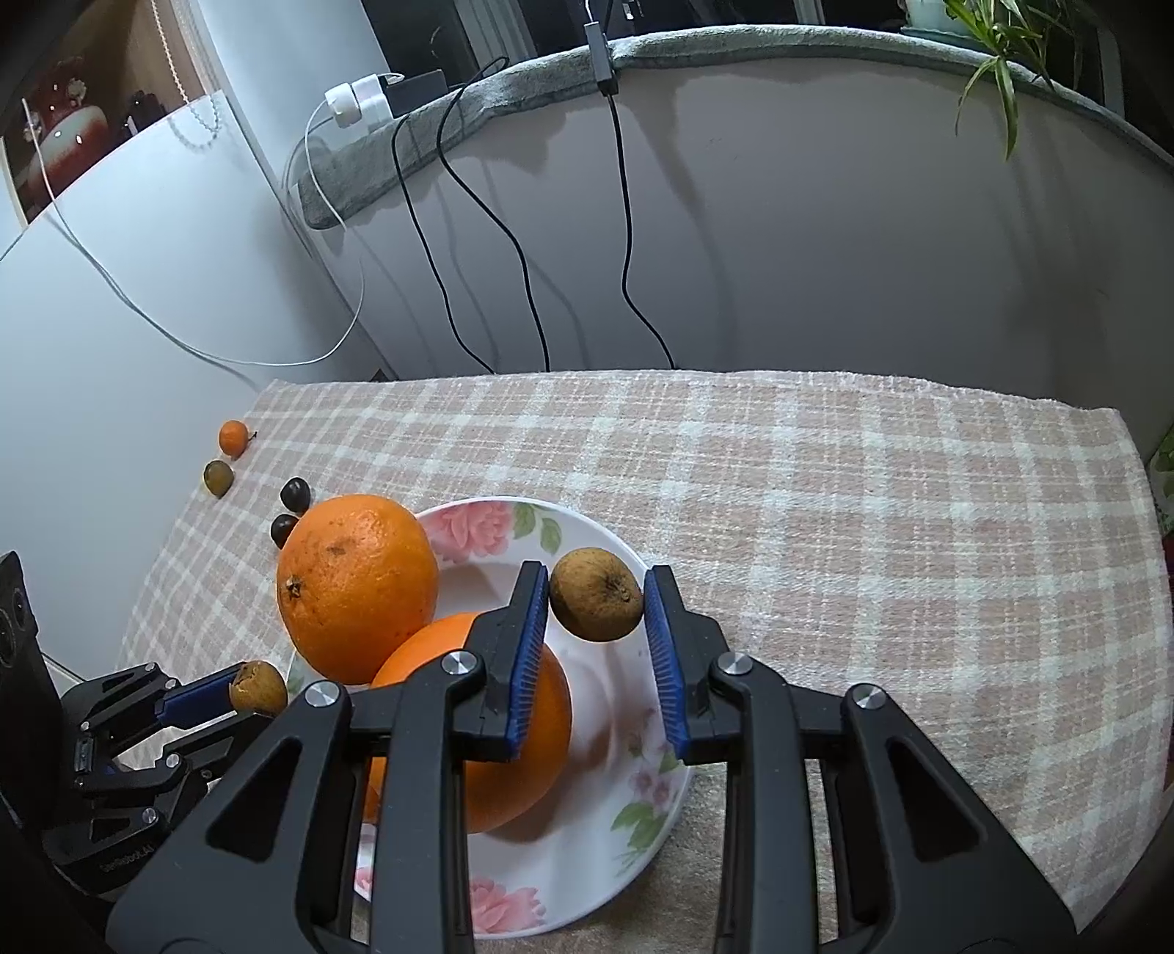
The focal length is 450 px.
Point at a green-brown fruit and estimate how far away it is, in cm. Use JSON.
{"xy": [596, 601], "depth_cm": 11.5}
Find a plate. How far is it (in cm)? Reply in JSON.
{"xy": [625, 773], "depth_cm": 12.0}
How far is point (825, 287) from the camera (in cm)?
34.7
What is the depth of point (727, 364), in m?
0.459
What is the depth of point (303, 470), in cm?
31.1
